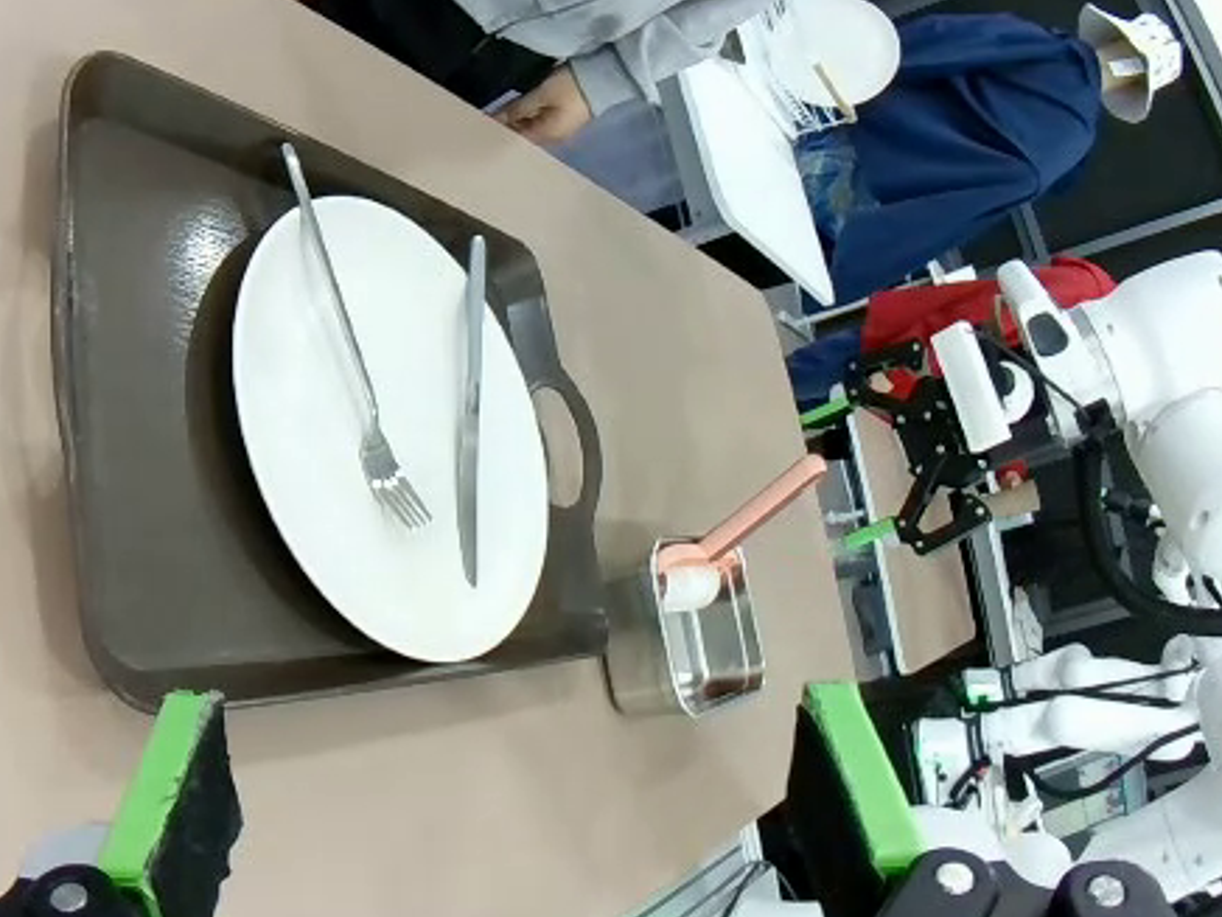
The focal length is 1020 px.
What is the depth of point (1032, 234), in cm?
451.2
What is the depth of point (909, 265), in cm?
189.1
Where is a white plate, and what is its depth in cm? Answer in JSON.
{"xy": [393, 581], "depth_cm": 50.5}
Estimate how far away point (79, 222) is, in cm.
40.8
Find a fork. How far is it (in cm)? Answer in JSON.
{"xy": [393, 492], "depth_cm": 52.0}
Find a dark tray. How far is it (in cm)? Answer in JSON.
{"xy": [194, 590], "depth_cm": 41.1}
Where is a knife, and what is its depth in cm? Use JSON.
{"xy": [480, 248], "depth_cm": 62.7}
